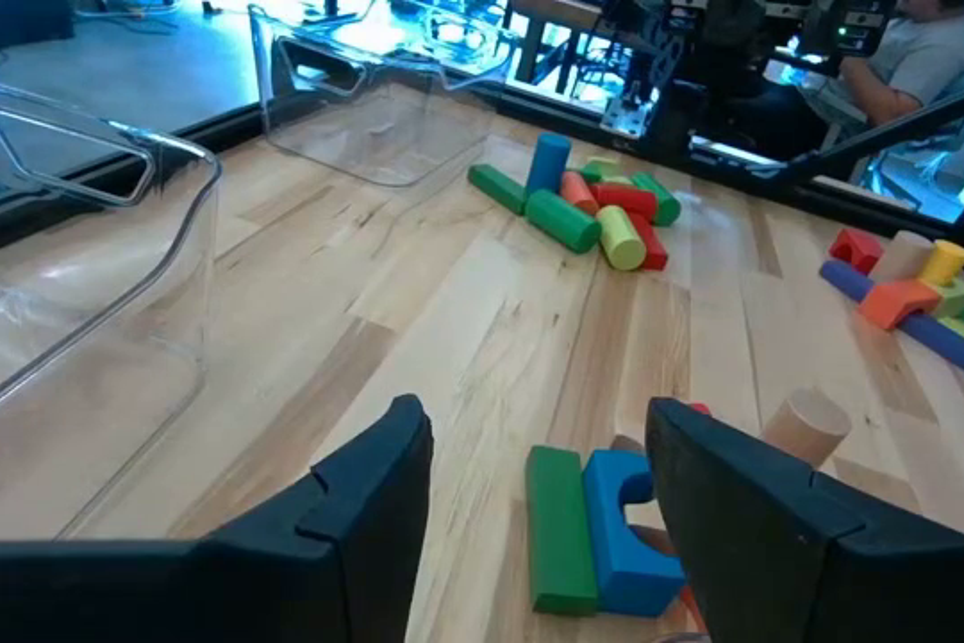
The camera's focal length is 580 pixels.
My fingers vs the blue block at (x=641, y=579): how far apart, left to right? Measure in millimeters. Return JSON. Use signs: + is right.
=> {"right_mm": 49}
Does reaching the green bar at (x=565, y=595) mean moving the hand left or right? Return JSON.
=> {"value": "right"}
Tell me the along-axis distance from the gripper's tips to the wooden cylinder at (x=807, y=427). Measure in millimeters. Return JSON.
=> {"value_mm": 135}
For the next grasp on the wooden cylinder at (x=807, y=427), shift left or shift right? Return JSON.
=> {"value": "right"}
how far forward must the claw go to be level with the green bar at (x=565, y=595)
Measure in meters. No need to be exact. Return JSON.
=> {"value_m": 0.08}
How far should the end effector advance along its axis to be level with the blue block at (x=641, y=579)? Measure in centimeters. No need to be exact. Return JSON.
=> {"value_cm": 8}
